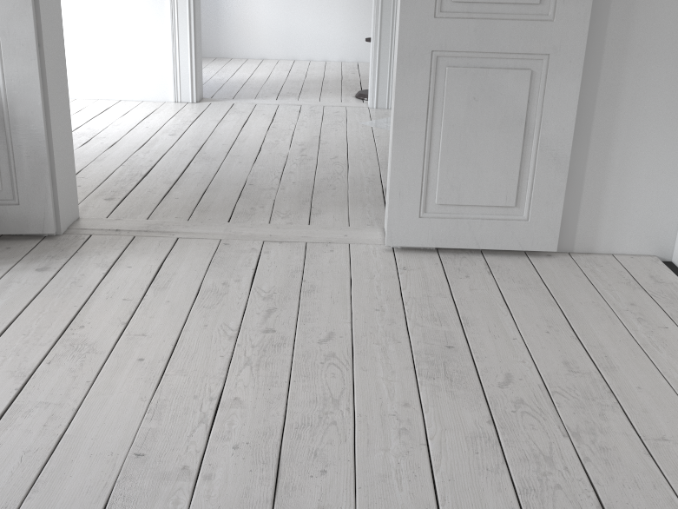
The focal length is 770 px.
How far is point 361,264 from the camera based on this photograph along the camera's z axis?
9.47ft

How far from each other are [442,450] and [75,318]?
1.23 m

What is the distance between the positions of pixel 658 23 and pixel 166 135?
3.03 metres

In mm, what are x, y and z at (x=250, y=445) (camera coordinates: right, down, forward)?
(-206, 444, 1795)

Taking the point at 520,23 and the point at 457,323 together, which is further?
the point at 520,23

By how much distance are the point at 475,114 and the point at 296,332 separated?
1086 millimetres

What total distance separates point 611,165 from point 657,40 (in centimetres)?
47

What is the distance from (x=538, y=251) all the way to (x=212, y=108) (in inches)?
131

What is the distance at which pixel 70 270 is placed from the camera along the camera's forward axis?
8.96ft

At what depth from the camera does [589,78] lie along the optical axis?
2.84 metres

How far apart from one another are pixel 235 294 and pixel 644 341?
1306 mm

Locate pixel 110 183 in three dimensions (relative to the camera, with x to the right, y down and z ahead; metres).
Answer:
(-1.13, -0.35, 3.77)

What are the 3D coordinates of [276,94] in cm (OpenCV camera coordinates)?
(-52, -133, 636)

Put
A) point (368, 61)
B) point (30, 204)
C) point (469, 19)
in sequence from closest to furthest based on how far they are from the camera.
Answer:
1. point (469, 19)
2. point (30, 204)
3. point (368, 61)

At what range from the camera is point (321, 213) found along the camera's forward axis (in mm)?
3447

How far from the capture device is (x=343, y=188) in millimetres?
3814

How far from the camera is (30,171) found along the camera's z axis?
114 inches

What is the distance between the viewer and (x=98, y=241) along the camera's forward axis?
301 cm

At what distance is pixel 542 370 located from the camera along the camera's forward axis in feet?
7.17

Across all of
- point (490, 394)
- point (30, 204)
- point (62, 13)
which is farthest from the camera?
point (62, 13)

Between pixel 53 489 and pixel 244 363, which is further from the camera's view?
pixel 244 363

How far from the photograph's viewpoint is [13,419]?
1866mm

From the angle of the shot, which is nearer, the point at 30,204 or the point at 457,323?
the point at 457,323
